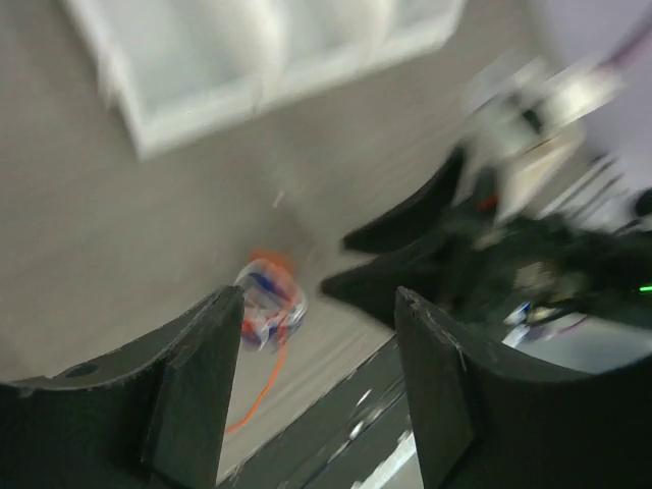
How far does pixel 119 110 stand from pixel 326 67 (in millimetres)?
183

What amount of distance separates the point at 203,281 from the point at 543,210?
0.495 metres

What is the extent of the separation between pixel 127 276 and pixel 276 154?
6.81 inches

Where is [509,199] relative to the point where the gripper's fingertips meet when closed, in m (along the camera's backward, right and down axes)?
(-0.062, 0.100, -0.043)

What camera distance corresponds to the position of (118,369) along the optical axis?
0.073 m

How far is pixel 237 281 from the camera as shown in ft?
1.195

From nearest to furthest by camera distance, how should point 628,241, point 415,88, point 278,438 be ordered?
point 628,241 → point 278,438 → point 415,88

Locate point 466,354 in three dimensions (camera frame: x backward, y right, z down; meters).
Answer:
(-0.083, 0.029, 0.022)

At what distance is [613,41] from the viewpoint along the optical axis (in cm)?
57.1

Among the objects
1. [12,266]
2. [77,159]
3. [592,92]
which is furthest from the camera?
[77,159]

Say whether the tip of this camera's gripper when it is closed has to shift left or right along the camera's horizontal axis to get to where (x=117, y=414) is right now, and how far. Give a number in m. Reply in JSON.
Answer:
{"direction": "left", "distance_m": 0.028}

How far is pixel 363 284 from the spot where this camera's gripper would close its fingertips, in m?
0.113

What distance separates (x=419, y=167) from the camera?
0.474 metres

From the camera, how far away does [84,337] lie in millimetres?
306

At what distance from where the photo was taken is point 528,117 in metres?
0.181

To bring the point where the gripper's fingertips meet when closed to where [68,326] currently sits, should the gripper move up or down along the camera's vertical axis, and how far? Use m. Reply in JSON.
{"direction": "down", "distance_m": 0.042}

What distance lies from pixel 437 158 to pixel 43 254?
0.413 metres

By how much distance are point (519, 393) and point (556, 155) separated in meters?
0.177

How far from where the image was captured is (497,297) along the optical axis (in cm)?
23.5

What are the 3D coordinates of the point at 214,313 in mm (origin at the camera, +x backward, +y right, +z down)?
(-112, -32, 19)

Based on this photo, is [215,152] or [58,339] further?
[215,152]

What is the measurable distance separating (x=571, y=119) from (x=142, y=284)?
0.313m

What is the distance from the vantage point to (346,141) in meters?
0.427

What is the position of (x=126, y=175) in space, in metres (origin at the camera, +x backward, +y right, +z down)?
(-0.325, -0.163, -0.058)

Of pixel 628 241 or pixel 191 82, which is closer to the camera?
pixel 628 241

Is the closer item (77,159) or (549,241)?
(549,241)

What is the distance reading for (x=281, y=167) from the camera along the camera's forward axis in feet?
1.280
